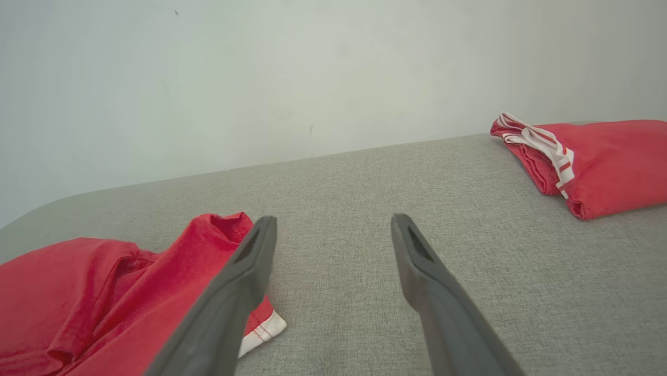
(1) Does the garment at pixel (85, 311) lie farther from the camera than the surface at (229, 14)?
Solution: no
